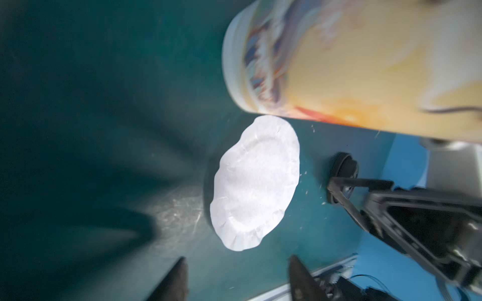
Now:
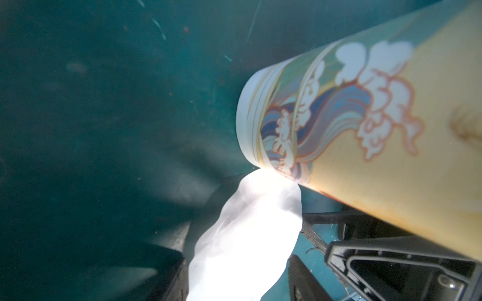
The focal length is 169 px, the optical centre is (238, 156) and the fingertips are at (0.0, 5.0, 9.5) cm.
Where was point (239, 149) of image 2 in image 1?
[227, 94]
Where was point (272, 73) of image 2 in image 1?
[252, 6]
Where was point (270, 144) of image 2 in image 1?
[252, 69]
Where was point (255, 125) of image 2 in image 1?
[240, 54]
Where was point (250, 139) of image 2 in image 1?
[236, 72]
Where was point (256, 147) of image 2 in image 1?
[241, 80]
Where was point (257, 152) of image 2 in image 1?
[243, 86]
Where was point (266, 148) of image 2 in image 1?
[250, 76]
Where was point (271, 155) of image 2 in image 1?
[254, 83]
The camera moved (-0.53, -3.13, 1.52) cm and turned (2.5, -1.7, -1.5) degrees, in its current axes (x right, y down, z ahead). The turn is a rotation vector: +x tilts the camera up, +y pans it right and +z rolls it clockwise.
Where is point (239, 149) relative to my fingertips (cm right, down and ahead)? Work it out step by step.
Match in image 1: (227, 94)
Lens distortion: small
Without the rotation = (227, 94) rotated by (-2.5, 1.7, 1.5) degrees = (234, 102)
Shift in y = 102 - 149 = -47 px
Pixels from centre = 102 - 156 = -54 px
Depth = (focal length * move down - pixels from centre * move ahead) / shift = (169 * (-3.13) - (-54) * 1.52) / (-47) = (-528.97 - (-82.08)) / (-47) = -446.89 / (-47) = 9.5 cm
Right of the camera = (x - centre x) * depth / focal length = (239 - 238) * 9.5 / 169 = 0.1 cm
Down from the camera = (y - centre y) * depth / focal length = (149 - 156) * 9.5 / 169 = -0.4 cm
From the fingertips = (right, down, depth) - fingertips = (0.1, -0.4, 9.5) - (0.0, 5.0, 9.5) = (0.1, -5.4, 0.0) cm
Is that point where the fingertips would close? no
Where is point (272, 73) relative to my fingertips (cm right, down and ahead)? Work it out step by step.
Match in image 1: (252, 6)
Lens distortion: small, but non-square pixels can throw off triangulation
Estimated depth: about 7.7 cm
Right of the camera: about 1.5 cm
Down from the camera: about -3.6 cm
From the fingertips = (right, down, depth) - fingertips = (1.5, -3.6, 7.7) - (0.0, 5.0, 9.5) = (1.5, -8.6, -1.8) cm
Is that point where the fingertips would close? no
